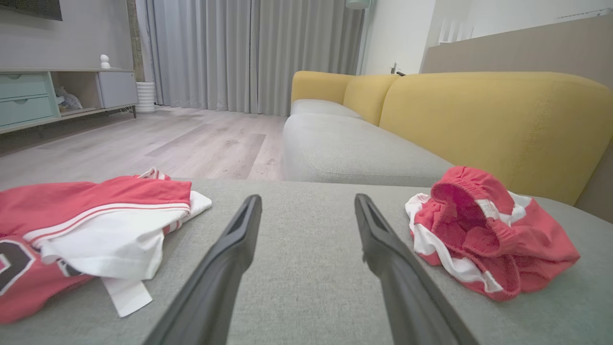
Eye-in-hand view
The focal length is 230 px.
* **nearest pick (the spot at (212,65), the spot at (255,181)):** spot at (255,181)
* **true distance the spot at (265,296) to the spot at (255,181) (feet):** 0.9
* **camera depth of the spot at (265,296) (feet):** 0.7
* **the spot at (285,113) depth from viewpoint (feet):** 12.0
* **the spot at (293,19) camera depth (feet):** 10.5
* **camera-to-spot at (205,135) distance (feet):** 7.1
